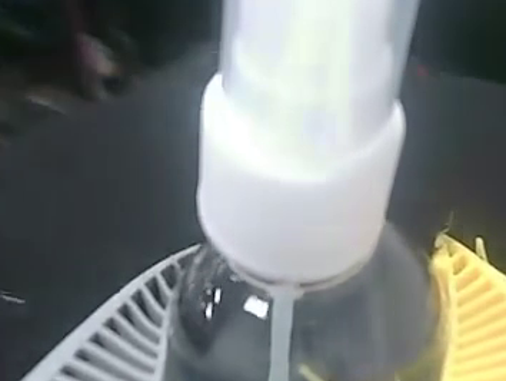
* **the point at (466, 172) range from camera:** 38.7 cm.
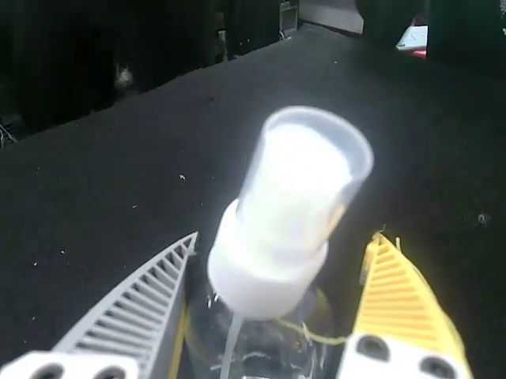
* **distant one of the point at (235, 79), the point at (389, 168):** The point at (235, 79).
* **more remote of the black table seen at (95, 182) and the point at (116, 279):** The black table seen at (95, 182).
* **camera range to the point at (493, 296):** 18.8 cm.
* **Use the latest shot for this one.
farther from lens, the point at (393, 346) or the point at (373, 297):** The point at (373, 297).
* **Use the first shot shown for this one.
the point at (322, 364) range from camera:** 9.5 cm.
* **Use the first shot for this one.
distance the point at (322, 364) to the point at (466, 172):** 31.8 cm.
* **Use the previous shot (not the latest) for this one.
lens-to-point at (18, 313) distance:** 35.1 cm.
